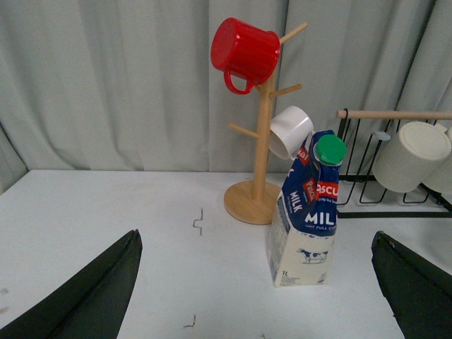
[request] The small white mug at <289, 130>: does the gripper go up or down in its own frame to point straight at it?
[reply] down
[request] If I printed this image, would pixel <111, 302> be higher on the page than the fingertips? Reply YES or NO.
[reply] NO
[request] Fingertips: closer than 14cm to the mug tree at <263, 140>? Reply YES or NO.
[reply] NO
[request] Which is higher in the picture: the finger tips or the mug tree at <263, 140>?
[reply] the mug tree at <263, 140>
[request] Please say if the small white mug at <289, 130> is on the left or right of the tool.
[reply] right
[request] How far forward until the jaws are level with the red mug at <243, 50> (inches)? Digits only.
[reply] 11.6
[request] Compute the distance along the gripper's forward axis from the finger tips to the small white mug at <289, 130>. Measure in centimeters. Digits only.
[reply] 34.6
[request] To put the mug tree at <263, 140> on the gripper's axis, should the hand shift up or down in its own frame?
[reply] down
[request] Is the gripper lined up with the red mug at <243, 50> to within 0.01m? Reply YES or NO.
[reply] NO
